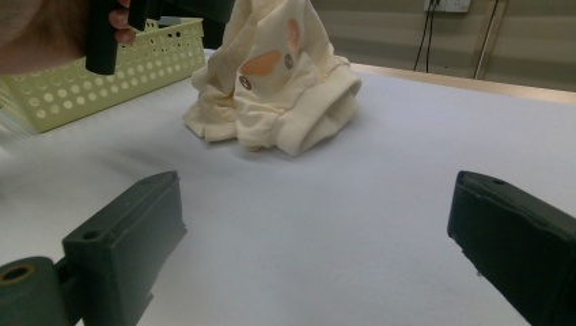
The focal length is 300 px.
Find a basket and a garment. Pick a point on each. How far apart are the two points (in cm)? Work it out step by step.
Basket: pixel (82, 82), depth ~ 36.5 cm
Garment: pixel (285, 102), depth ~ 27.7 cm
Difference across the image ~ 25.8 cm
Depth difference = 36.5 - 27.7 = 8.8 cm
Total distance = sqrt(difference across the image**2 + depth difference**2) = sqrt(25.8**2 + 8.8**2) = 27.3 cm
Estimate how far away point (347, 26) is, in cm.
150.9
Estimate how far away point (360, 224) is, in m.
0.203
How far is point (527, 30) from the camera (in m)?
1.142
